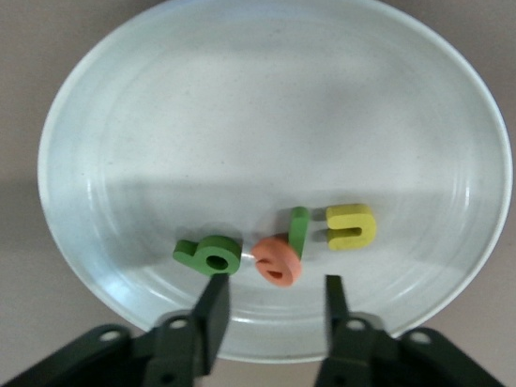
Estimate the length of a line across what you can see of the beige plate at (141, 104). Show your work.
Real size ≈ 18.9 cm
Edge pixels: (37, 172), (511, 172)
Apparent size = 511 - 37 = 474 px
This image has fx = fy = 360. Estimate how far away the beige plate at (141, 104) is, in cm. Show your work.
Depth = focal length × real size / apparent size = 360 × 18.9 / 474 = 14.4 cm
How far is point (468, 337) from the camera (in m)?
0.242
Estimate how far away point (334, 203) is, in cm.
18.1
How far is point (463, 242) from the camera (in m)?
0.177
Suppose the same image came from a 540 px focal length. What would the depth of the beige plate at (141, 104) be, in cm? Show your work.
Depth = focal length × real size / apparent size = 540 × 18.9 / 474 = 21.5 cm
